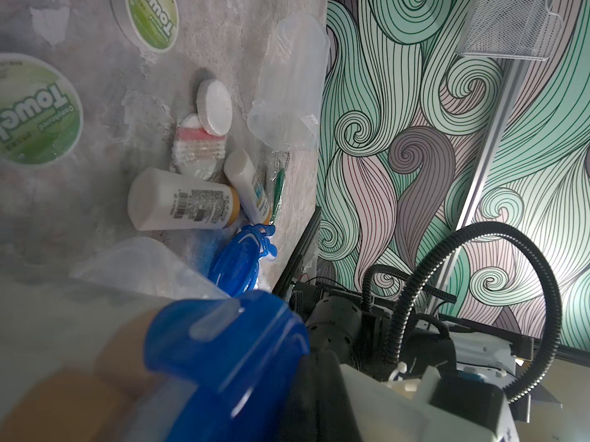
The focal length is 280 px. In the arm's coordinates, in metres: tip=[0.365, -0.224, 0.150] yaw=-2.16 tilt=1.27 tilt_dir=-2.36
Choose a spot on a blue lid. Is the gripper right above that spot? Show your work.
Blue lid: at (233, 269)
Spot straight below the gripper: (12, 256)
Offset right in the picture ≈ 0.121 m
Offset up in the picture ≈ -0.141 m
Picture right, in the arm's axes = (cos(yaw), sin(yaw)) = (cos(-2.16), sin(-2.16)) = (-0.556, -0.831)
Picture up, in the arm's axes = (-sin(yaw), cos(yaw)) = (0.831, -0.556)
Move = offset right × picture right + offset up × picture up = 0.121 × (-0.556, -0.831) + (-0.141) × (0.831, -0.556) = (-0.184, -0.022) m
Goal = tip + move = (0.365, -0.224) + (-0.184, -0.022) = (0.181, -0.246) m
Distance to move = √((-0.184)² + (-0.022)²) = 0.185 m
Lined up (within 0.02 m)? 0.185 ≥ 0.02, so no
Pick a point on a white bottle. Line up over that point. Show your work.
White bottle: at (173, 201)
Spot straight below the gripper: (12, 256)
Offset right in the picture ≈ 0.075 m
Offset up in the picture ≈ -0.018 m (measured in the arm's xy plane; from this camera angle, the point appears above the landing spot)
Picture right, in the arm's axes = (cos(yaw), sin(yaw)) = (cos(-2.16), sin(-2.16)) = (-0.556, -0.831)
Picture up, in the arm's axes = (-sin(yaw), cos(yaw)) = (0.831, -0.556)
Move = offset right × picture right + offset up × picture up = 0.075 × (-0.556, -0.831) + (-0.018) × (0.831, -0.556) = (-0.057, -0.052) m
Goal = tip + move = (0.365, -0.224) + (-0.057, -0.052) = (0.308, -0.276) m
Distance to move = √((-0.057)² + (-0.052)²) = 0.077 m
Lined up before moving (within 0.02 m)? 0.077 ≥ 0.02, so no
